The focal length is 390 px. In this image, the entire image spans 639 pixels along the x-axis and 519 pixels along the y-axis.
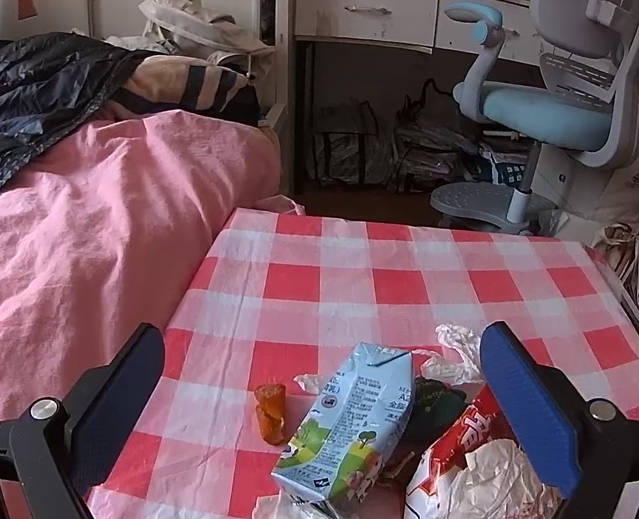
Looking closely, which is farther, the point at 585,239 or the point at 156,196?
the point at 585,239

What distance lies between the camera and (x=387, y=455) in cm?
22.9

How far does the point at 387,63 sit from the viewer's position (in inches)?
57.49

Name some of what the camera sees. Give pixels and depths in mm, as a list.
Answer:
- light blue milk carton (348, 431): 234 mm
- small white paper wad (457, 345): 335 mm
- desk (387, 6): 916 mm
- orange scrap (272, 412): 265 mm
- red-and-white checked table (310, 287): 401 mm
- black jacket (23, 96): 521 mm

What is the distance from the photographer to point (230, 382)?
0.994 feet

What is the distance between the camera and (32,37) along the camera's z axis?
66.8 cm

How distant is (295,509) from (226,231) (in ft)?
1.08

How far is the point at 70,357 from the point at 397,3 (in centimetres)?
109.9

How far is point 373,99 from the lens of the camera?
1551mm

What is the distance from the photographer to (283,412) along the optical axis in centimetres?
26.9

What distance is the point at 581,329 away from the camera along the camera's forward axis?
35.1cm

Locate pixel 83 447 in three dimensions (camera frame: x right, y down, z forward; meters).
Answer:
(-0.049, 0.041, 0.065)

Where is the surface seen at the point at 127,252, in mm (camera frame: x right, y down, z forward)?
(-187, -3, 352)

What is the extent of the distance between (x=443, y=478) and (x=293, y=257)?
28.9cm

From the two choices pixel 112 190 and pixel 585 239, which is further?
pixel 585 239

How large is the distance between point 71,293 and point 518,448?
1.183 ft

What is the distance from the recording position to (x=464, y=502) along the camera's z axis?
182 millimetres

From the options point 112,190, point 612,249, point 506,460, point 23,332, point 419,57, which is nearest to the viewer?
point 506,460
